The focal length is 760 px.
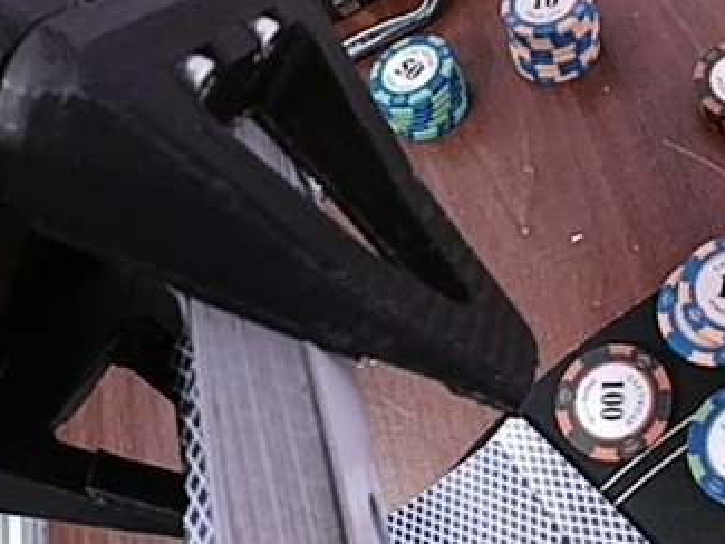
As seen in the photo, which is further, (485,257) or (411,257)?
(485,257)

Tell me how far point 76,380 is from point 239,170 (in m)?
0.07

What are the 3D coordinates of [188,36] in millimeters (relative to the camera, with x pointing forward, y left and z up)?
(87, 21, 29)

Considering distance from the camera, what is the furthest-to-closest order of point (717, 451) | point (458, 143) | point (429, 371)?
point (458, 143)
point (717, 451)
point (429, 371)

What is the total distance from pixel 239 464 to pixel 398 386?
0.22 meters

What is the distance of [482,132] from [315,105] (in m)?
0.22

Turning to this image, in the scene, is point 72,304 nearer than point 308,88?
No

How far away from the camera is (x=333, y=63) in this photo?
0.385 feet

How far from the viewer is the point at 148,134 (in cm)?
7.6

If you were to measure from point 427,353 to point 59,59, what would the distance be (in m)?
0.06

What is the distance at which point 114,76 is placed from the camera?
0.07m

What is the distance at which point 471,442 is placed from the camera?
0.27 metres

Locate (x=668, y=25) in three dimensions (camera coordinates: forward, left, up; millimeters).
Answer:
(304, -134, 110)

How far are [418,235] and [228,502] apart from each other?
5.4cm

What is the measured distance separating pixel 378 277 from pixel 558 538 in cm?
17.5

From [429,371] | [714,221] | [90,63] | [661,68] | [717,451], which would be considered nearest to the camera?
[90,63]

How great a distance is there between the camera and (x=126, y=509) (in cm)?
12.4

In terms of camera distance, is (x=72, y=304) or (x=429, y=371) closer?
(x=429, y=371)

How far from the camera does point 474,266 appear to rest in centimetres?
11.7

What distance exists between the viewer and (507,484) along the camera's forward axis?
0.819ft

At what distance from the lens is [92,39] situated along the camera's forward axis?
0.07 metres

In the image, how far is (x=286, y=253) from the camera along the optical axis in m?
0.09

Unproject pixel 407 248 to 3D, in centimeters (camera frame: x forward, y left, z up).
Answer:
(11.6, -0.7, 0.4)
